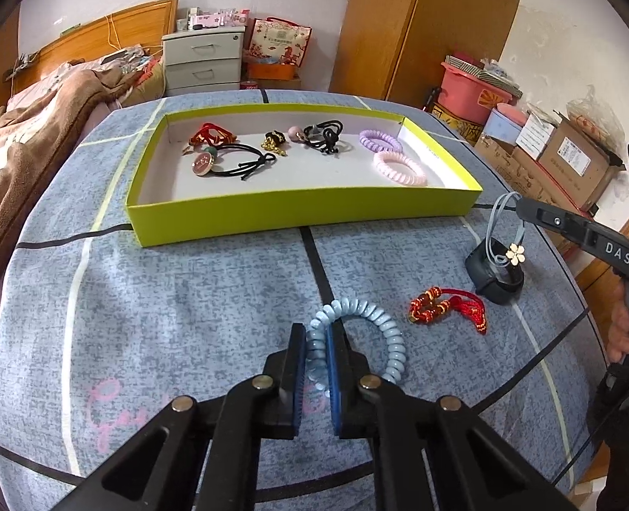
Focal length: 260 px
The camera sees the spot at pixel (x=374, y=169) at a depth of 23 centimetres.
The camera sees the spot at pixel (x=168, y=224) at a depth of 13 centimetres.
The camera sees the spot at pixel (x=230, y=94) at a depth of 32 centimetres.
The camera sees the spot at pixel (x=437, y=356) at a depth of 13 centimetres.
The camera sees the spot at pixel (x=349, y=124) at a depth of 27 centimetres.
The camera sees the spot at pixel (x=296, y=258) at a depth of 16 centimetres.
